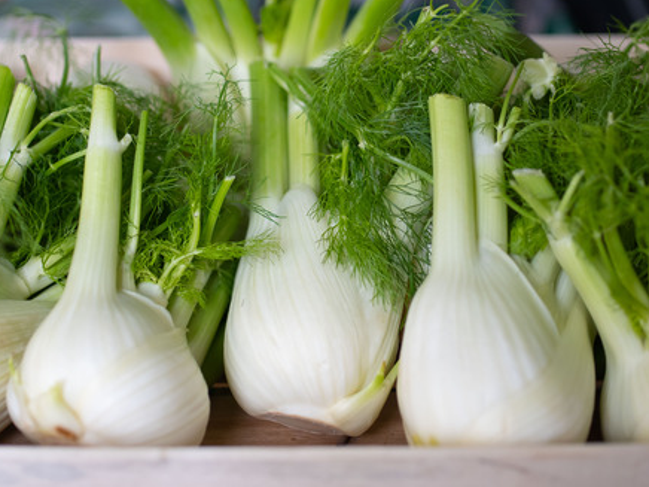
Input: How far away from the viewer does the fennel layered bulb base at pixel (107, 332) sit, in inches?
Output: It's roughly 22.3 in from the lens.
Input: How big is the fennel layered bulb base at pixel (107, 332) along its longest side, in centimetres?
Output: I'd guess 17.2 cm.
